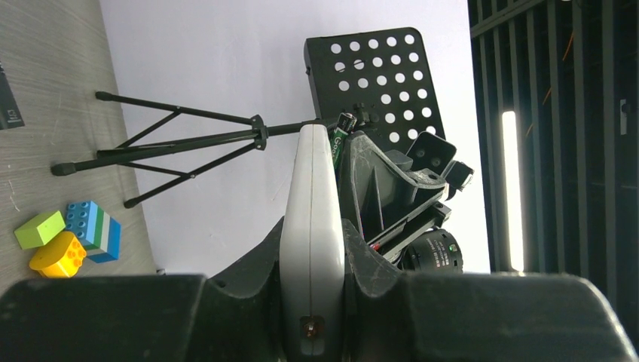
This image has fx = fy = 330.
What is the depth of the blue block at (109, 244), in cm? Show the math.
Actual span: about 6.6 cm
Edge pixels: (100, 262), (121, 226)
Span in the image = sqrt((121 - 100)^2 + (262 - 226)^2) = 42 px
Depth = focal length * actual span / span in the image = 330 * 6.6 / 42 = 51.9 cm
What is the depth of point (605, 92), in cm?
182.8
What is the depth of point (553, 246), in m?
2.24
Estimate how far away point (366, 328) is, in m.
0.06
